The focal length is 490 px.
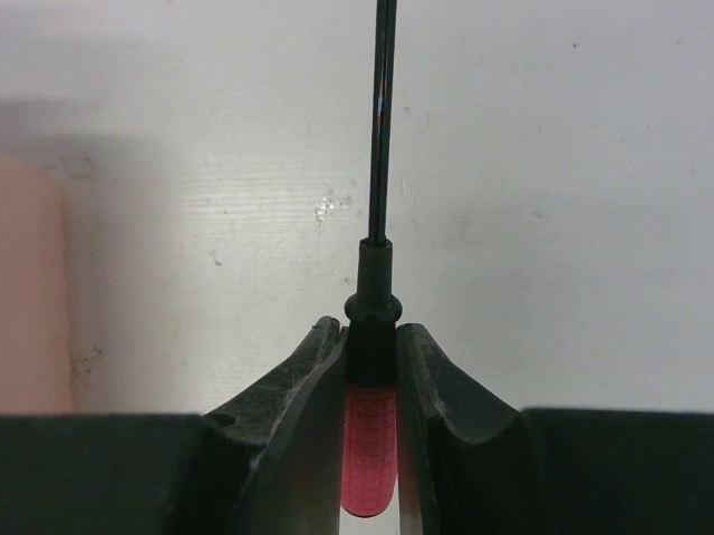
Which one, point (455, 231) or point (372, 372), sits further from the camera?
point (455, 231)

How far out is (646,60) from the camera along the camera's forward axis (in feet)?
1.080

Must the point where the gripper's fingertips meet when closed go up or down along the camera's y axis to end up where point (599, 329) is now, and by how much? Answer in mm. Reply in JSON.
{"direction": "down", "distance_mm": 28}

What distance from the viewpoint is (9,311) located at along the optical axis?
10.80 inches

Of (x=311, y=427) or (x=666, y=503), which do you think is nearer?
(x=666, y=503)

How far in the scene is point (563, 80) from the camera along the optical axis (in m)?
0.332

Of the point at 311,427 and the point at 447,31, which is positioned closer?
the point at 311,427

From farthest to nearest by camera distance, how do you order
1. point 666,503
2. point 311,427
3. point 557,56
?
1. point 557,56
2. point 311,427
3. point 666,503

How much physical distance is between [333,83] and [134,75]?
0.138 metres

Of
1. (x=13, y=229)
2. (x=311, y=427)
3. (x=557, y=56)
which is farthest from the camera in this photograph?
(x=557, y=56)

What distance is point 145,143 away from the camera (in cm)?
34.5

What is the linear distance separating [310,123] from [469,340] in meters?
0.193

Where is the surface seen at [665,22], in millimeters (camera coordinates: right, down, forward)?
(218, -173, 327)

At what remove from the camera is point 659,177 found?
0.336 metres

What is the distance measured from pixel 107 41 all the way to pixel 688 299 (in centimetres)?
45.5

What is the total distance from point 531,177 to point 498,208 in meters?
0.033

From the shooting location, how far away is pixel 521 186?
34.0 centimetres

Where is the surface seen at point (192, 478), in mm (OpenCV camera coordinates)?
(-11, 14, 33)

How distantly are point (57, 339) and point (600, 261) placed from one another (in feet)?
1.257

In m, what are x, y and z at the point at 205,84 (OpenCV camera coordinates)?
(-0.104, -0.127, 0.340)

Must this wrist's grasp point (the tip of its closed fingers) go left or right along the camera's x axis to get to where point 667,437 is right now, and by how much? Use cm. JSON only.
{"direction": "right", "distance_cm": 1.6}

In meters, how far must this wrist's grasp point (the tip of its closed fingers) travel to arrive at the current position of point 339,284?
0.202

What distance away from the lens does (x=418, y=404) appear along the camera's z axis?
82 millimetres

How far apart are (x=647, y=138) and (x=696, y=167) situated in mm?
43

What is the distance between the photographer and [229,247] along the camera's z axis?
350mm

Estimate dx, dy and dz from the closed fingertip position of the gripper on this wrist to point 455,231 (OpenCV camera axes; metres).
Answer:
(0.067, -0.044, 0.195)

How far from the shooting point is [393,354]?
13.7cm
